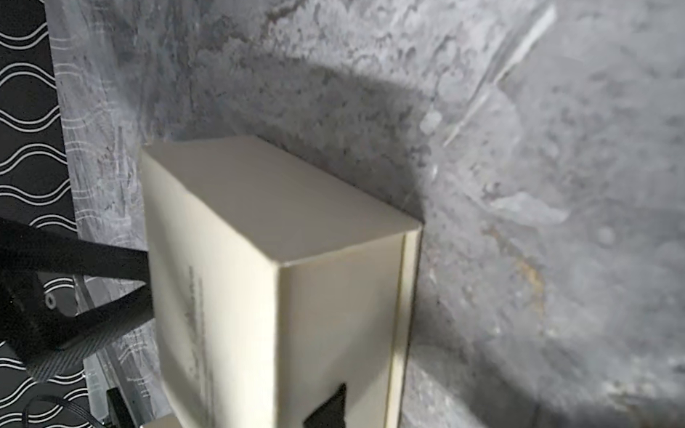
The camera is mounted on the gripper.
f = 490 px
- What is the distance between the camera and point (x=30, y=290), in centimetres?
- approximately 20.0 centimetres
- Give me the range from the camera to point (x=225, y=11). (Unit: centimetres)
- approximately 16.3 centimetres
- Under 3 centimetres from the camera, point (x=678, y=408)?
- no
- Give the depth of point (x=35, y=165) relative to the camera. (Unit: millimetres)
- approximately 582 millimetres
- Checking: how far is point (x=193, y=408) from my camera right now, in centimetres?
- approximately 13.8 centimetres
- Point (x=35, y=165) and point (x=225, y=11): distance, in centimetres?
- approximately 52.0 centimetres
